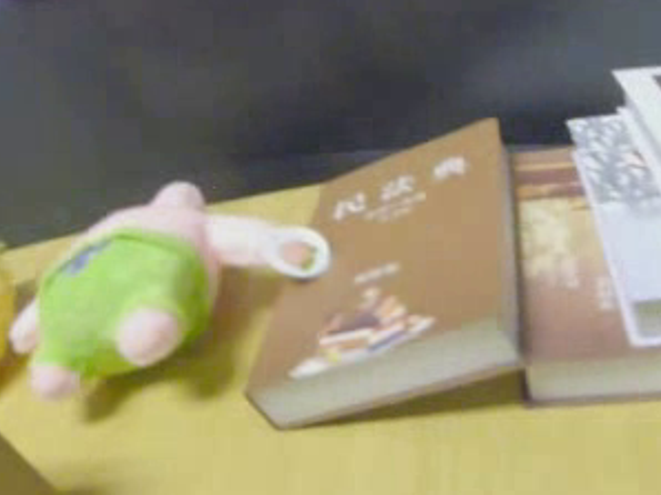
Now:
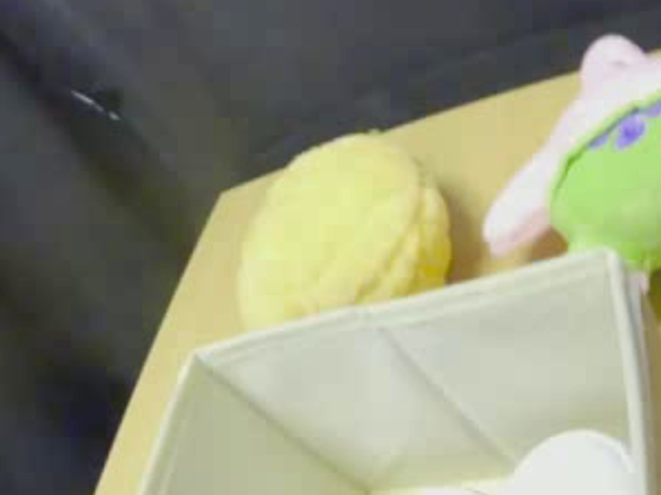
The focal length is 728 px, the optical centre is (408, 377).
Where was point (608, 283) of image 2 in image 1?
out of view
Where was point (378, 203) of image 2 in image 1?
out of view
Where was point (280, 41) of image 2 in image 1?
out of view
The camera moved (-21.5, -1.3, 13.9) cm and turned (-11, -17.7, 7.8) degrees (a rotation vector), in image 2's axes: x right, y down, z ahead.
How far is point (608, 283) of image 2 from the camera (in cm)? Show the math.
Match in image 1: out of view, so can't triangulate
Depth ~ 22.6 cm
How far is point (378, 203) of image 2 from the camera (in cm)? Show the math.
Match in image 1: out of view, so can't triangulate
Depth ~ 47.3 cm
